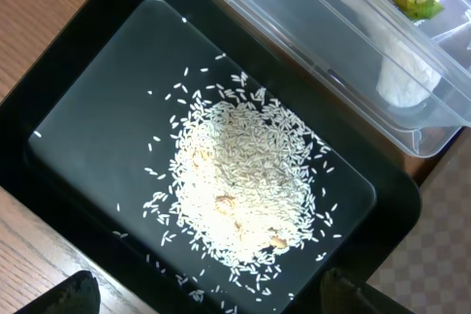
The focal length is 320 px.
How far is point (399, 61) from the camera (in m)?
0.18
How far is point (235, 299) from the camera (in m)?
0.26
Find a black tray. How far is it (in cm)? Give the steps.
Position in the image: (96, 117)
Edge pixels: (50, 46), (320, 274)
Size in pixels = sqrt((320 - 50)**2 + (274 - 46)**2) = 353 px
Real size ~ 26.4 cm
Distance = focal length * real size / size in pixels = 320 * 26.4 / 353 = 23.9 cm
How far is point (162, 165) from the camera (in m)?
0.25
